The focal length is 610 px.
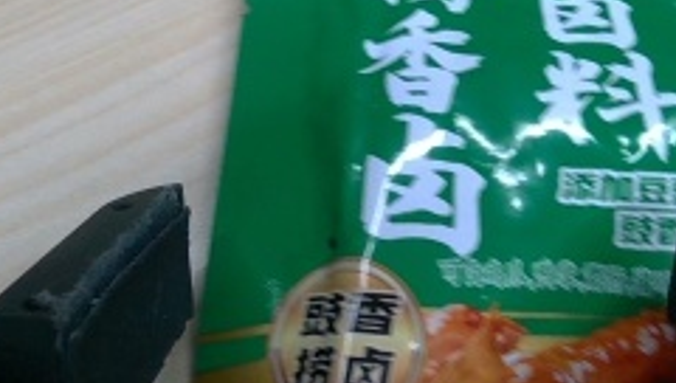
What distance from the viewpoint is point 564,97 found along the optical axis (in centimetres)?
11.4

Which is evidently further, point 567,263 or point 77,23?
point 77,23

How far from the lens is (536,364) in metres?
0.097

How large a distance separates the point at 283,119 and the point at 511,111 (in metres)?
0.043

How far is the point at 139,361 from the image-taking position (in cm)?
7.7

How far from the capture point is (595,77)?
0.384 ft

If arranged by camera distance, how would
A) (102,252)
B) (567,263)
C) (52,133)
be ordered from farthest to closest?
(52,133), (567,263), (102,252)

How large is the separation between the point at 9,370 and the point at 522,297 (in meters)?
0.074

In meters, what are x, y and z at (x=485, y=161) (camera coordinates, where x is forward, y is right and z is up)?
(0.108, 0.027, 0.005)

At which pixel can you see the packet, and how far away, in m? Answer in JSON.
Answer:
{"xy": [485, 167], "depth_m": 0.108}

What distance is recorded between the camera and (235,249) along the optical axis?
107 mm

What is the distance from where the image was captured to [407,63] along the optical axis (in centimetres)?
11.8

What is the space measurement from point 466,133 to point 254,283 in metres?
0.046

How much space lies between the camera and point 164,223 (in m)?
0.083

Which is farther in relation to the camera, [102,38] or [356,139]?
[102,38]

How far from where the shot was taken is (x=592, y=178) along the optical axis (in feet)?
0.352

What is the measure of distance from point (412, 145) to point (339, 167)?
14mm

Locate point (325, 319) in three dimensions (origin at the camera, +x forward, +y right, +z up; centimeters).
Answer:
(9.9, -0.2, -2.1)
